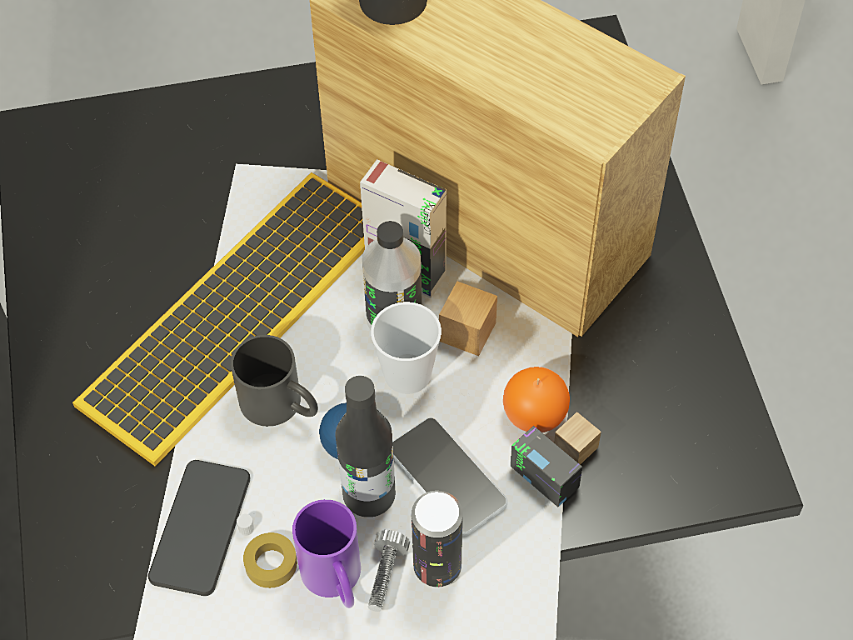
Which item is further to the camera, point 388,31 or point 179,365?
point 179,365

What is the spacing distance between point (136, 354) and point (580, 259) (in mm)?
538

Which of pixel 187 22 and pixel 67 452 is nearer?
pixel 67 452

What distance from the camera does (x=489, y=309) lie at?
1.774m

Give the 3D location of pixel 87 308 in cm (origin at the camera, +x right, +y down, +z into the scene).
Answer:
(-41.6, -1.4, 185.3)

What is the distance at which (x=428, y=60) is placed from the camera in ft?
5.355

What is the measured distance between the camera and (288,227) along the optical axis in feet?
6.220

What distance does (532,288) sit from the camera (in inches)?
71.27

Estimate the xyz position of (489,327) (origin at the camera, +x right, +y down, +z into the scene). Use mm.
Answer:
(75, 8, 1805)

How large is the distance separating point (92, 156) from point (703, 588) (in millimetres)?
1187

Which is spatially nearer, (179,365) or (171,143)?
(179,365)

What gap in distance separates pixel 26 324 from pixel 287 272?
0.325 meters

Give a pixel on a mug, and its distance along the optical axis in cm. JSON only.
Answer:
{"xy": [266, 370], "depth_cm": 178.5}

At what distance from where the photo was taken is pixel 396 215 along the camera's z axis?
1750mm

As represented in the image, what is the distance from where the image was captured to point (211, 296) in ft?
6.032

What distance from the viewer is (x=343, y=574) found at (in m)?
1.557

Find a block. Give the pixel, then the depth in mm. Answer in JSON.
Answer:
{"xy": [467, 318], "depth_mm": 1767}

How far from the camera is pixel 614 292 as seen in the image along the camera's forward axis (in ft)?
6.028

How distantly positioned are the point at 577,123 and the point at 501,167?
0.125 metres
